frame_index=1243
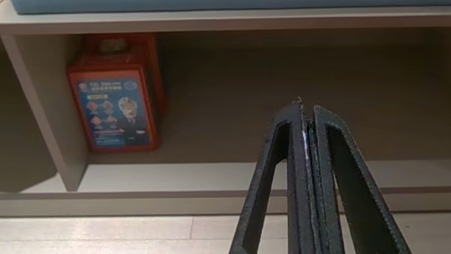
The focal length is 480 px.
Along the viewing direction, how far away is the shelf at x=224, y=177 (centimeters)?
91.5 cm.

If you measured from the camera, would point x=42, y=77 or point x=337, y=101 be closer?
Point x=42, y=77.

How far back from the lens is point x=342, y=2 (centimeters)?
66.7 cm.

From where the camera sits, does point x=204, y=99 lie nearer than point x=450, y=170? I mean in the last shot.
No.

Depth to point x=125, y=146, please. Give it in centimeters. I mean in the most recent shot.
97.0 cm.

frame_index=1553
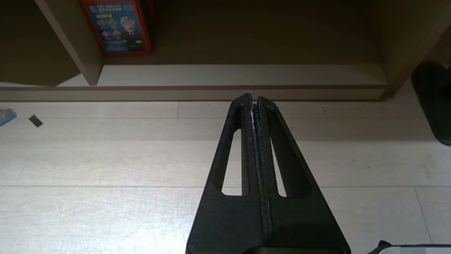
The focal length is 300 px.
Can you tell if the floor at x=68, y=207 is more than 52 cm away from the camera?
Yes.

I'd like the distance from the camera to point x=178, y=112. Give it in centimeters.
83.6 cm.

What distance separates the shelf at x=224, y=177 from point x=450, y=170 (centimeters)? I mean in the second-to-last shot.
43.3 cm.

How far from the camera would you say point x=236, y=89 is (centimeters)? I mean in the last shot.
79.6 cm.

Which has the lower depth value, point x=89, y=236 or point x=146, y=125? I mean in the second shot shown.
Point x=89, y=236.

